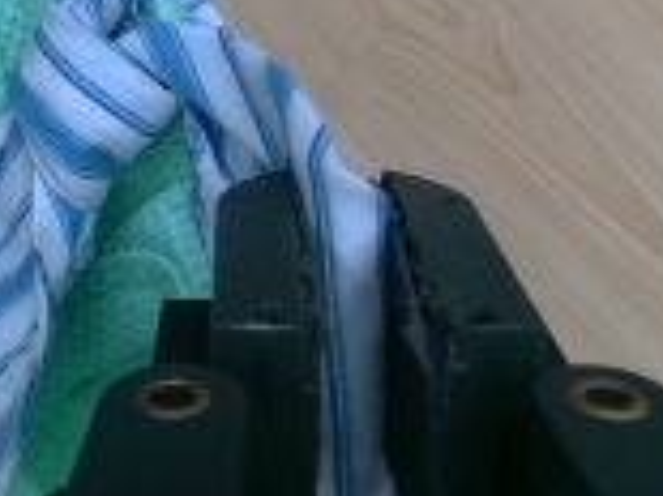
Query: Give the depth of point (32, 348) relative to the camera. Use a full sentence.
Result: Relative to the camera, point (32, 348) sits at a depth of 0.097 m.
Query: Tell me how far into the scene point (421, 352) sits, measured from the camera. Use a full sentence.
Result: In this image, the depth of point (421, 352) is roughly 0.082 m.
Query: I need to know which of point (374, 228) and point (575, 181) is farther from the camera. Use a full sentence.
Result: Between point (575, 181) and point (374, 228), the one that lies farther from the camera is point (575, 181).
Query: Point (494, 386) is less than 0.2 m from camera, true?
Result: Yes.
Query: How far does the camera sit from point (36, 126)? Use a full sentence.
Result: Point (36, 126) sits 0.095 m from the camera.
